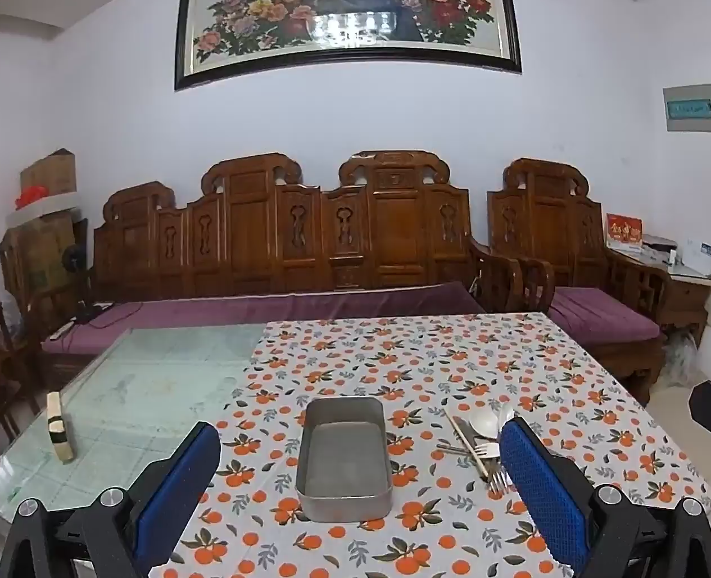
Please report the distance between the lens and pixel (x=485, y=49).
Options: 9.3 feet | 4.5 feet | 18.9 feet
4.5 feet

How much more distant than pixel (x=93, y=464) is pixel (x=513, y=192)?
Options: 5.2 feet | 7.4 feet | 2.7 feet | 3.7 feet
3.7 feet

Okay, pixel (x=76, y=216) versus pixel (x=442, y=75): which one's closer to the camera?
Options: pixel (x=442, y=75) | pixel (x=76, y=216)
pixel (x=442, y=75)

What's the camera's distance to pixel (x=270, y=415)?
Options: 1.9 feet | 4.3 feet | 0.9 feet | 0.4 feet
1.9 feet

what depth is pixel (x=606, y=202) at
Options: 2.5 feet | 1.3 feet | 0.7 feet | 5.0 feet
5.0 feet

